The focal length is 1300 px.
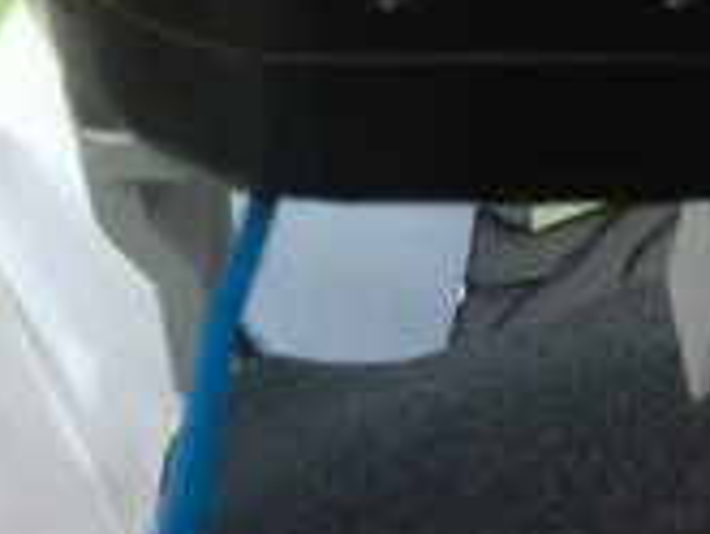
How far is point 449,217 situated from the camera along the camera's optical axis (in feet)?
4.009

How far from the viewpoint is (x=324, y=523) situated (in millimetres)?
712

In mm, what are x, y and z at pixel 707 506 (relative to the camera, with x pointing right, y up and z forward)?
(176, -119, 649)

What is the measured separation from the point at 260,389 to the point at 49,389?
234 mm

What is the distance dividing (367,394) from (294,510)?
0.113 m

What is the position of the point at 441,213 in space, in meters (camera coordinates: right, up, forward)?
(0.079, 0.050, 1.203)

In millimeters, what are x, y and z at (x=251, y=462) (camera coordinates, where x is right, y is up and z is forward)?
(-61, -116, 770)

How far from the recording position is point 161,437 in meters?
0.764

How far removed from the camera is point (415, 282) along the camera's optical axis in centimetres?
111.5

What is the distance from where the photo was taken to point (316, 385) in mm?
838

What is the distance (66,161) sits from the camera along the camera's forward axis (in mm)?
701

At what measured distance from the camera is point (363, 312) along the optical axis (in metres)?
1.022

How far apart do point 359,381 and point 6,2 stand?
1.044 feet

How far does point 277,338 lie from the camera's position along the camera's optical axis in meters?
0.907

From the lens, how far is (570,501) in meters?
0.674
